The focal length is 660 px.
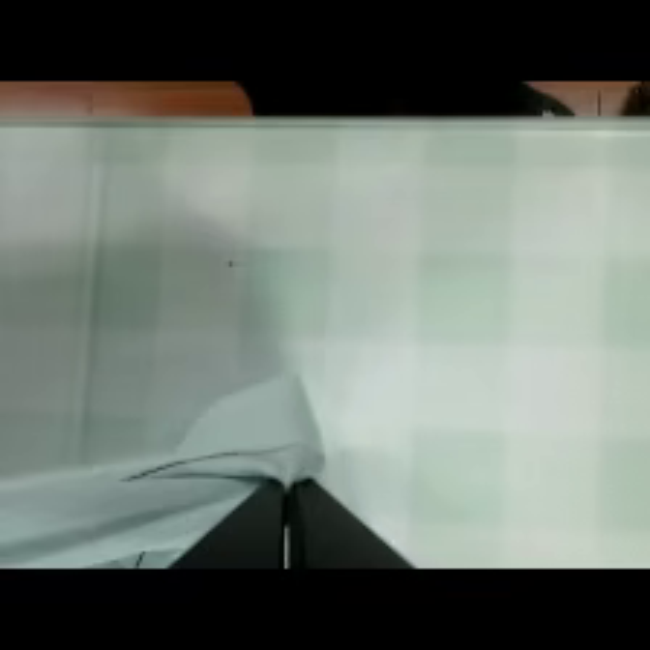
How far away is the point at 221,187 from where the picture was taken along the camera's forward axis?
307 millimetres

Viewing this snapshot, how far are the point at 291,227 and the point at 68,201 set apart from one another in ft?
0.347

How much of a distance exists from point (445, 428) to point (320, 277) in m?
0.087

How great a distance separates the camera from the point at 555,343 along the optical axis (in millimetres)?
289

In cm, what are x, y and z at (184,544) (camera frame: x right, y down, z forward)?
(-4.1, 7.6, 27.9)

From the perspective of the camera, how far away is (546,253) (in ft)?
0.962

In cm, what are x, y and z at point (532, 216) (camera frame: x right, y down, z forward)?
(11.1, -6.5, 29.5)

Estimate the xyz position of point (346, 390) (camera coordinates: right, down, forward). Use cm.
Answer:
(2.9, 1.2, 29.5)

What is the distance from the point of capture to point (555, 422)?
28.7 cm

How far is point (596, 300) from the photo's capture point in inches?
11.41

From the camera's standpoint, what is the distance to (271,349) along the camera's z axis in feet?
0.983

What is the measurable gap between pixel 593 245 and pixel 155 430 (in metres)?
0.211

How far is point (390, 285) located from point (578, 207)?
0.293ft

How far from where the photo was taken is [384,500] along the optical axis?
0.291m

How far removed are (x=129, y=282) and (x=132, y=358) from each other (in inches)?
1.38

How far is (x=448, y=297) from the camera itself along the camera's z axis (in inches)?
11.60

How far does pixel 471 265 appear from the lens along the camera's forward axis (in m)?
0.295

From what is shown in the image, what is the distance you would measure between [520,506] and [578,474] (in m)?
0.029
